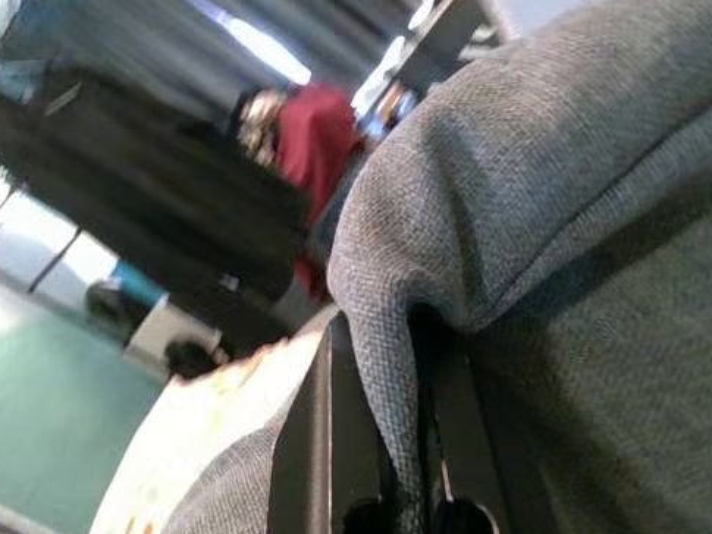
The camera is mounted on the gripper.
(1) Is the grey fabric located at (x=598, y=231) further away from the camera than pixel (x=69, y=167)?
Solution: no
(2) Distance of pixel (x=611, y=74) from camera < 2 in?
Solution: no
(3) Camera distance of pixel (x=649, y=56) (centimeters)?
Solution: Estimated at 8.3 cm.
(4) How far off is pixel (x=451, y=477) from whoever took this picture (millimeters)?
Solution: It's roughly 66 mm from the lens.
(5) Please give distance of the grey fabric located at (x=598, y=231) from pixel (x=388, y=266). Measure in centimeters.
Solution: I get 3.1 cm.
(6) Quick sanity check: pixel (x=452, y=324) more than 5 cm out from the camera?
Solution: yes
